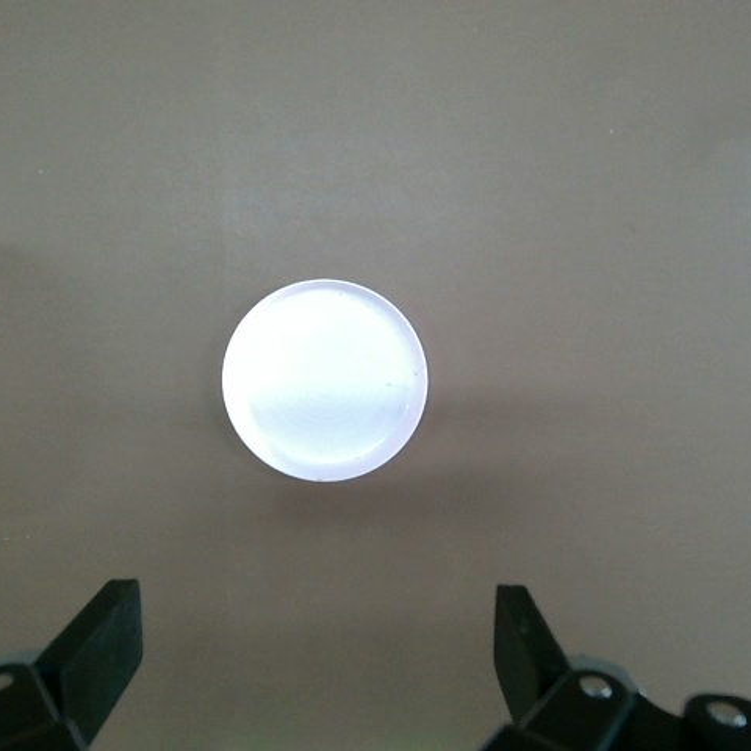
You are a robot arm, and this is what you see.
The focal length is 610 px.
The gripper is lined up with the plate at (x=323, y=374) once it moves 2 cm left and 2 cm up.
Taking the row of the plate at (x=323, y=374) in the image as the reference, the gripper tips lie below it.
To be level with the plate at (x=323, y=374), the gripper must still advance 41 cm.
